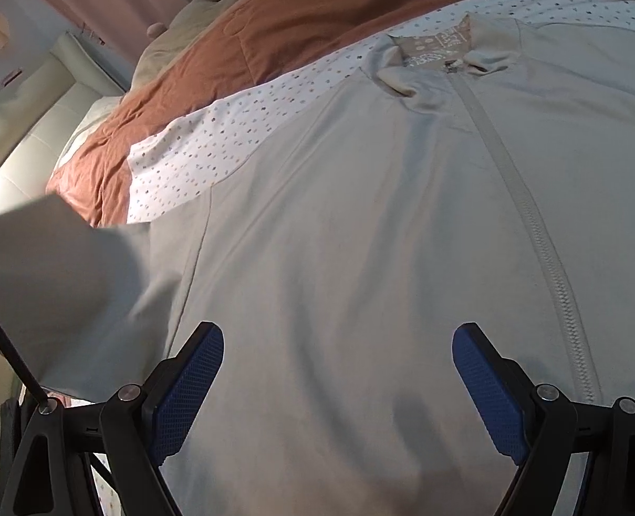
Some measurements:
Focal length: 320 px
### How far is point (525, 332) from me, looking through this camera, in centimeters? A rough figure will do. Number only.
13

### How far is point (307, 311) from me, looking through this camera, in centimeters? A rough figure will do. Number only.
21

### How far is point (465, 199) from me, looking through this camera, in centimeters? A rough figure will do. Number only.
19

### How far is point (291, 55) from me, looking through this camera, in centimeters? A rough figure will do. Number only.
48

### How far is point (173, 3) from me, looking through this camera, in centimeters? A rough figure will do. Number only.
96

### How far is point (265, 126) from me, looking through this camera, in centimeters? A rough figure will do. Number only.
42

